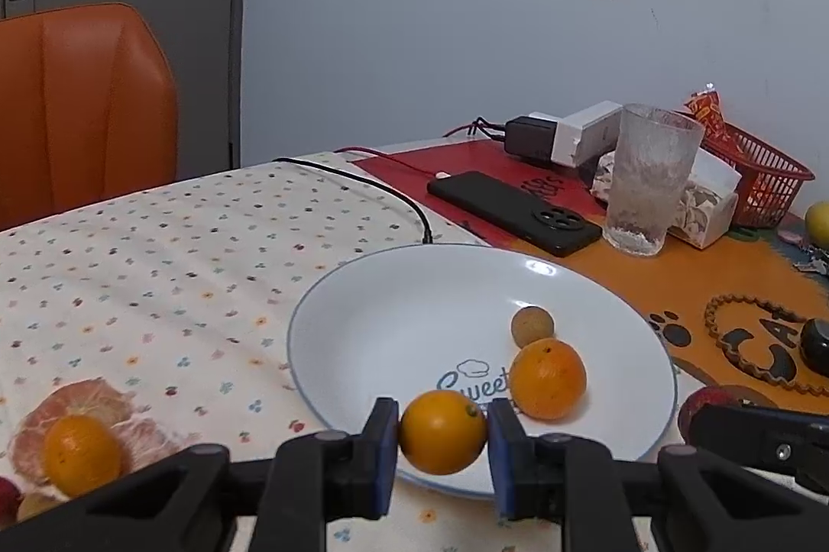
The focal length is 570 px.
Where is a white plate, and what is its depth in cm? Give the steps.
Position in the image: (393, 332)
Endpoints: (289, 327), (671, 363)
Apparent size = sqrt((671 - 289)**2 + (363 - 327)**2) = 384 px
Physical size ~ 20.4 cm
Distance = focal length * physical size / apparent size = 570 * 20.4 / 384 = 30.3 cm
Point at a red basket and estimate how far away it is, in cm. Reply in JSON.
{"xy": [763, 183], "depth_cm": 55.8}
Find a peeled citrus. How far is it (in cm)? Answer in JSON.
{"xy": [70, 427], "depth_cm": 20.2}
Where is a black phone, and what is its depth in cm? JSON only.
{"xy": [515, 221], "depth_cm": 49.7}
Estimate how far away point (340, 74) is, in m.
1.38
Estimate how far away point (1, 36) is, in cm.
65.8
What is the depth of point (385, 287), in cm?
34.5
